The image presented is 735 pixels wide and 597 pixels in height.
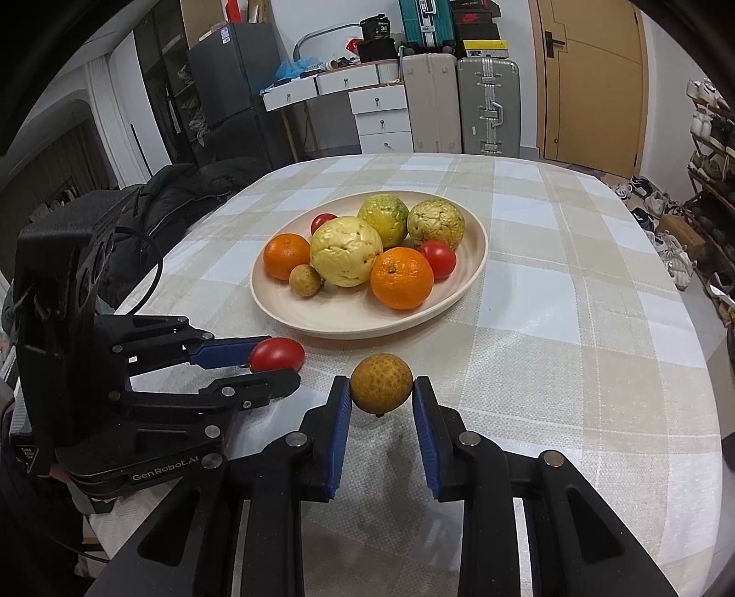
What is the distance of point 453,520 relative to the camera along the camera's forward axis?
11.3 cm

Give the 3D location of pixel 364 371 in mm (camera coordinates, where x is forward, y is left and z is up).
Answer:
(122, 7, -23)

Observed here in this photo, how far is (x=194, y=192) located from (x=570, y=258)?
3.244 ft

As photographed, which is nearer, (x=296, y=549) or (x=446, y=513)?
(x=296, y=549)

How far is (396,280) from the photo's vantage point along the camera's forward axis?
18.8 cm

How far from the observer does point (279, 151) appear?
6.525 feet

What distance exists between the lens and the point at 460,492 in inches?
2.59

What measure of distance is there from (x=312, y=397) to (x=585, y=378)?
184 millimetres

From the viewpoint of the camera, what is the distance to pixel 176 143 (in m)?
1.969

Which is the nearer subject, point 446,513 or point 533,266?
point 446,513

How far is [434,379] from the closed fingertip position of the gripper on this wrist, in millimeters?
55

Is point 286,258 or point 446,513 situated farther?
point 286,258

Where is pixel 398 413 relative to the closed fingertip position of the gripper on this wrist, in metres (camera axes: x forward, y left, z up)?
(0.031, -0.010, -0.020)

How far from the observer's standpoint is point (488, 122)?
1.372 meters

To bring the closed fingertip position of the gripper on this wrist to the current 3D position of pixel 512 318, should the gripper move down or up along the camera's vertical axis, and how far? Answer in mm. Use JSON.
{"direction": "up", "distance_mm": 36}

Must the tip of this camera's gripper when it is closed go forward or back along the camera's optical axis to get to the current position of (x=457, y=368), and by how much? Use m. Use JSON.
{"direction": "forward", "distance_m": 0.046}

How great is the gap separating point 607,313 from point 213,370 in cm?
33.2

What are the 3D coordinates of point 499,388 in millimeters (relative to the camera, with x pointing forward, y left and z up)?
(161, -74, -44)

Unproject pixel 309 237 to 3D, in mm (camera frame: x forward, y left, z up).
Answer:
(309, 82, 93)

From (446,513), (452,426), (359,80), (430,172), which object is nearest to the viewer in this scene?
(452,426)

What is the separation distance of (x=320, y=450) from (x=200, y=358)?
0.349 ft

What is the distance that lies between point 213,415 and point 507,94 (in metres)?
1.956

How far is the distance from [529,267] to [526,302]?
4.9 cm

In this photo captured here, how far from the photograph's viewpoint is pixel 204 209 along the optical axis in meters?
0.745

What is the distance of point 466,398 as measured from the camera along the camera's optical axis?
161mm

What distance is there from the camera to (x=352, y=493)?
0.131m

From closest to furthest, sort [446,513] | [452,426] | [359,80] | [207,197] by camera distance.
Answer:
[452,426]
[446,513]
[207,197]
[359,80]
